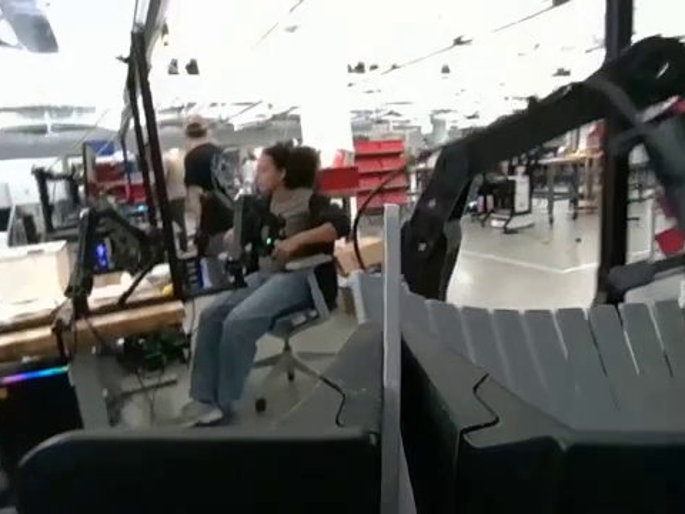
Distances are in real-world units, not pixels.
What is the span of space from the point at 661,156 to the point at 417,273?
25.1cm

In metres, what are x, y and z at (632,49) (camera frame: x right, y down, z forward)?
(0.236, -0.169, 0.369)

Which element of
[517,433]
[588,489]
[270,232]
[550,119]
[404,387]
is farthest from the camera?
[270,232]

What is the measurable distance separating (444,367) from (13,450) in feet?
7.332

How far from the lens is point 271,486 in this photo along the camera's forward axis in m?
0.034

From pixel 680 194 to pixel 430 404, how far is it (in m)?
0.381

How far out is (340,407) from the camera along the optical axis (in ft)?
0.208

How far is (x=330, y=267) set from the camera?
230.0cm

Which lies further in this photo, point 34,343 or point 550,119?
point 34,343

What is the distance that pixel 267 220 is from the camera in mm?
2162

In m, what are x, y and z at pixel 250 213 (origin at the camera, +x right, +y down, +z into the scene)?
(-0.424, -0.200, 2.141)

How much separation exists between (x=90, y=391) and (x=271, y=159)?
1215 millimetres

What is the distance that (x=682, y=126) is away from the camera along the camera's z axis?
1.188ft

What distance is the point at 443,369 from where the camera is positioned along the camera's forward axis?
7.6cm

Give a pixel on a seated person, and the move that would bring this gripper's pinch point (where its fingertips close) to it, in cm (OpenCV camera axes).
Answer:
(264, 271), offset (-38.1, 5.2, 209.9)

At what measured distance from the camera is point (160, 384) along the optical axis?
2653 millimetres

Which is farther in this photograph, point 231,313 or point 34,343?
point 231,313

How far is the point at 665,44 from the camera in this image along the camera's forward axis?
0.358 meters
